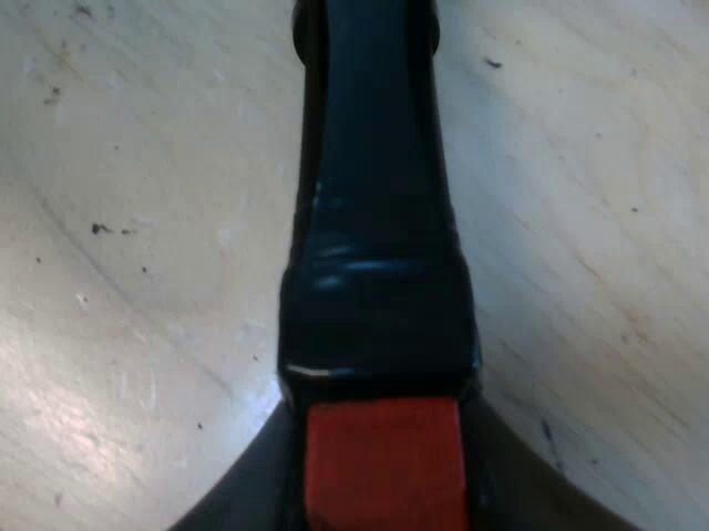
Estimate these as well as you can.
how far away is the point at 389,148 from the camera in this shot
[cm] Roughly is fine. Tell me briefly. Depth: 10 centimeters.
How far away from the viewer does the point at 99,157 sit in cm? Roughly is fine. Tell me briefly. Roughly 17 centimeters from the viewpoint.
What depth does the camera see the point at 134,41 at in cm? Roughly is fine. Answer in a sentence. I'd estimate 18 centimeters.
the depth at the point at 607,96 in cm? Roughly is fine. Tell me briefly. Maybe 18 centimeters.
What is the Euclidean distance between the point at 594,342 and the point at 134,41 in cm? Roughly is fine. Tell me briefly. Looks like 14 centimeters.
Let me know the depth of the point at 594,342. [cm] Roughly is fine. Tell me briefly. Roughly 16 centimeters.
